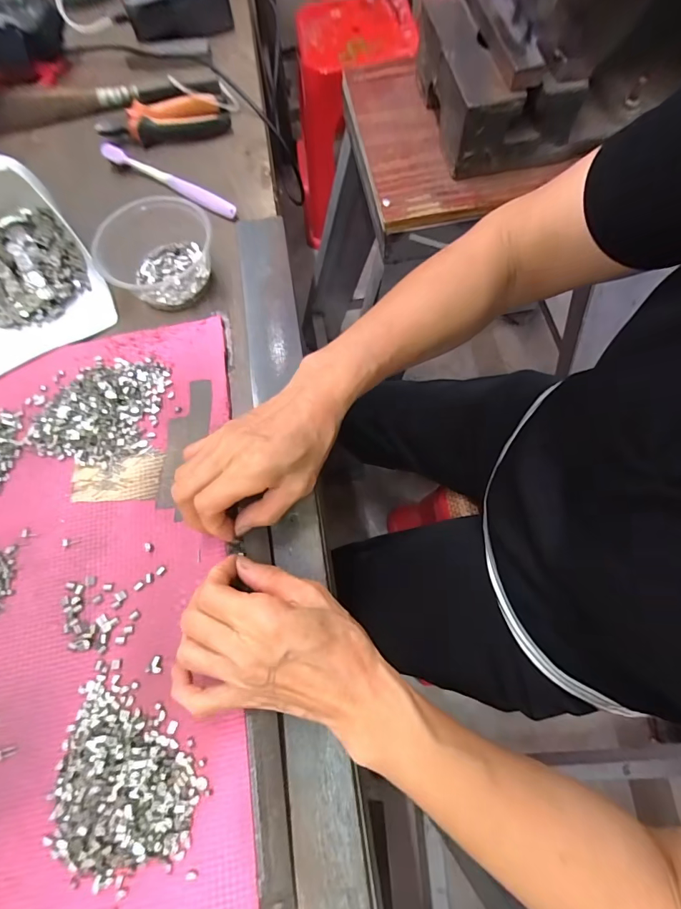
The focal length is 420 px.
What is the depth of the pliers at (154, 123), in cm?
48.6
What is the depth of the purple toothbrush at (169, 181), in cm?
45.8
